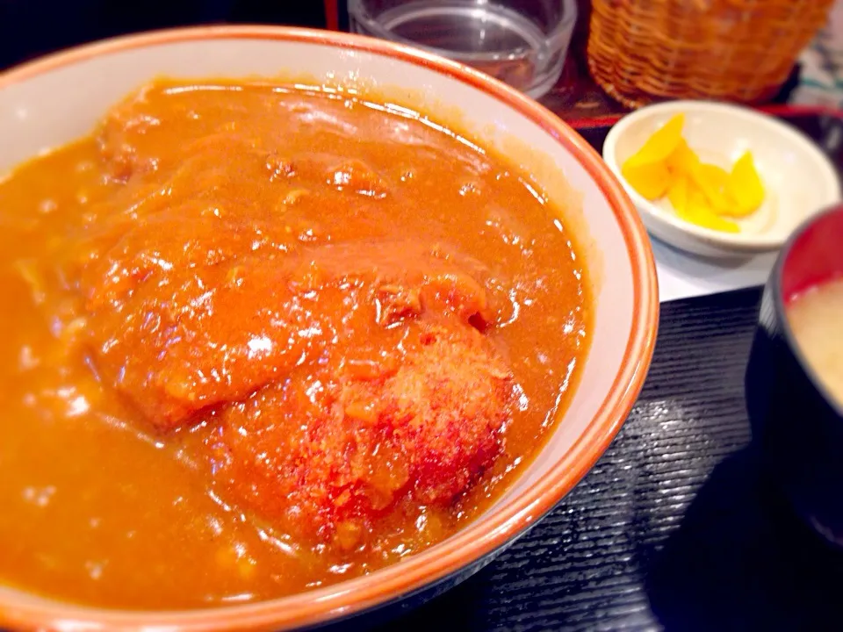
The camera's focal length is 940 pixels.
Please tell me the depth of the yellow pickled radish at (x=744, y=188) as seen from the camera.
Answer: 34.5 cm
